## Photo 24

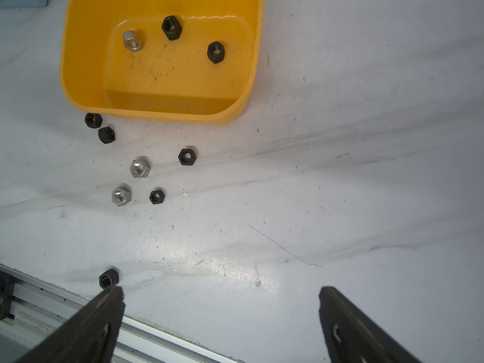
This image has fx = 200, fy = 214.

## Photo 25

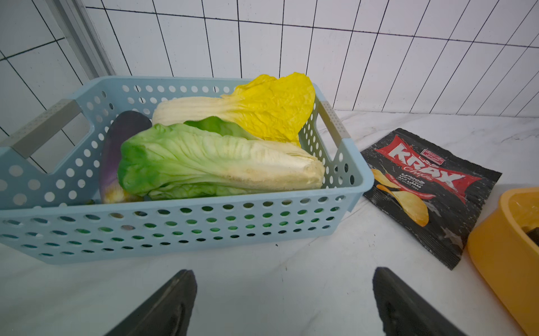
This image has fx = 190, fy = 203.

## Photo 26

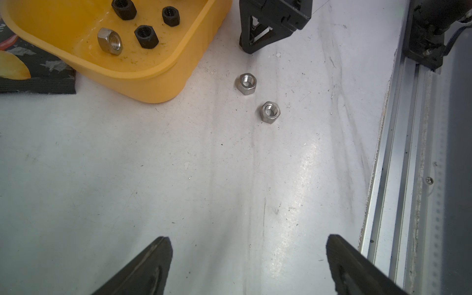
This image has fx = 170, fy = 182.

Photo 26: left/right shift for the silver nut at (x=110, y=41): 15.6 centimetres to the left
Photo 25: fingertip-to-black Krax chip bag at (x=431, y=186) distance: 26.2 centimetres
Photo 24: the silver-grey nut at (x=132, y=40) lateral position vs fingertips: 12.8 centimetres to the left
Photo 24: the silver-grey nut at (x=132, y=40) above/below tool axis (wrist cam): 12.7 centimetres up
